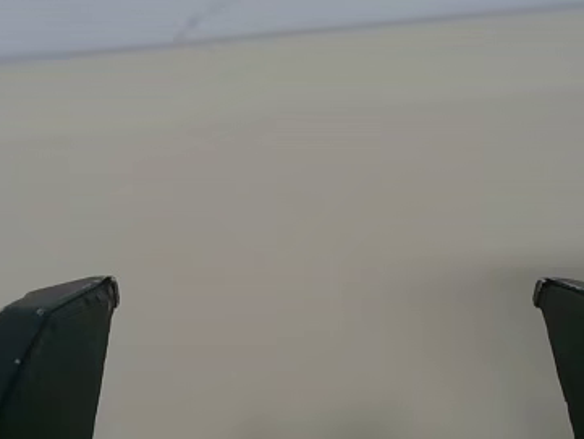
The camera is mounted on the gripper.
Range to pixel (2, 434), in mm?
62 mm
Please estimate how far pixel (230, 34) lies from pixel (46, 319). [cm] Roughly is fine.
51 cm
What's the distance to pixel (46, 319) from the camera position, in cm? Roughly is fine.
7 cm
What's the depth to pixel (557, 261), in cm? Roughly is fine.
25 cm
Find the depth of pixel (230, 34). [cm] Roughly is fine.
56 cm
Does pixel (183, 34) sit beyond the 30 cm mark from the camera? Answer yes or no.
Yes
